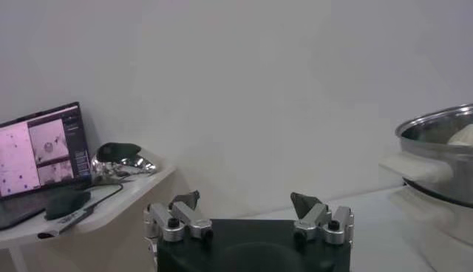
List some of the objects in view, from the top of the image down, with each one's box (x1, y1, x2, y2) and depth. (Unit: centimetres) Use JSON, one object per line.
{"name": "black laptop", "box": [0, 102, 91, 230], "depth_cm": 76.1}
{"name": "shiny silver object", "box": [395, 104, 473, 206], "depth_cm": 42.5}
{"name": "silver metal pot", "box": [380, 104, 473, 272], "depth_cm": 28.8}
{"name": "shiny silver object", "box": [91, 148, 160, 182], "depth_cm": 70.0}
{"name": "white object", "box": [379, 152, 454, 183], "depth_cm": 31.2}
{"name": "white object", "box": [0, 159, 176, 272], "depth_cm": 42.7}
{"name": "white object", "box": [389, 187, 473, 272], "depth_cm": 32.3}
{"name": "white object", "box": [245, 188, 434, 272], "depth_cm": 51.6}
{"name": "black computer mouse", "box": [45, 190, 91, 220], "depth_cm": 48.1}

